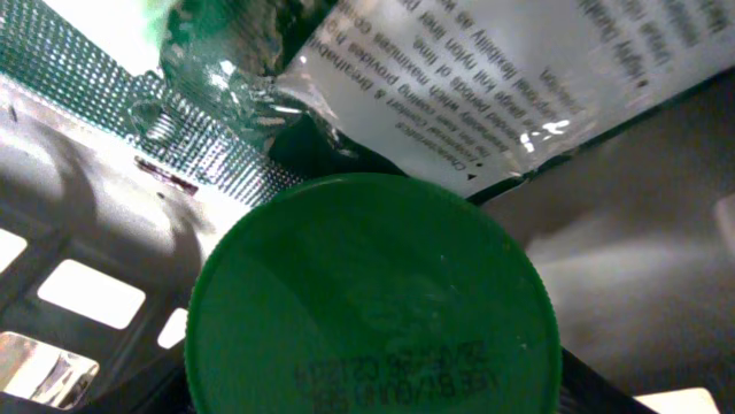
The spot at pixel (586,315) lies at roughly 0.12 meters from the camera.
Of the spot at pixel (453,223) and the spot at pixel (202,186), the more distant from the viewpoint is the spot at pixel (202,186).
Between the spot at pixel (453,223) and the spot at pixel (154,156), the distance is 0.07 meters.
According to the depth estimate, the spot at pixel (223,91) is 0.07 meters from the camera.
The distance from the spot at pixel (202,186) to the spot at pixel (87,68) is 0.04 meters.
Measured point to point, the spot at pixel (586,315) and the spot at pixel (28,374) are 0.16 meters apart.
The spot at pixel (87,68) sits 0.07 meters from the camera.
